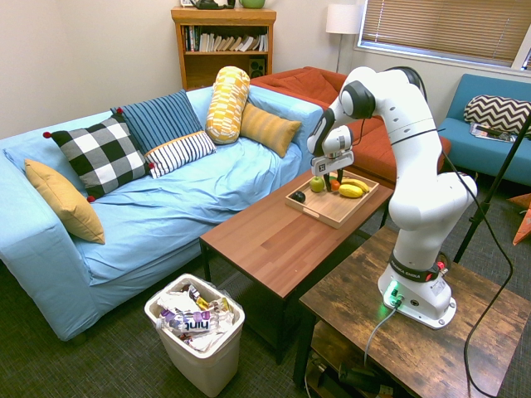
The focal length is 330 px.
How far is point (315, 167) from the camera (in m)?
1.40
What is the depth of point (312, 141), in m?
1.25
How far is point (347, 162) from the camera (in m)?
1.45
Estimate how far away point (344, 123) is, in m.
1.10
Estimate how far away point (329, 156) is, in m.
1.38
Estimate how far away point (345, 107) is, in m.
1.05
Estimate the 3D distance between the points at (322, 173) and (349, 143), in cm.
20.8
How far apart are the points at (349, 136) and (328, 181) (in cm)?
26.8
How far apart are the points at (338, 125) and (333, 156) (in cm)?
28.0
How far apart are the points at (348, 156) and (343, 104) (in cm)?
41.5
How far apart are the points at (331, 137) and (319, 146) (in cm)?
6.5
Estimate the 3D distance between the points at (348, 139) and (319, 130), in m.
0.14
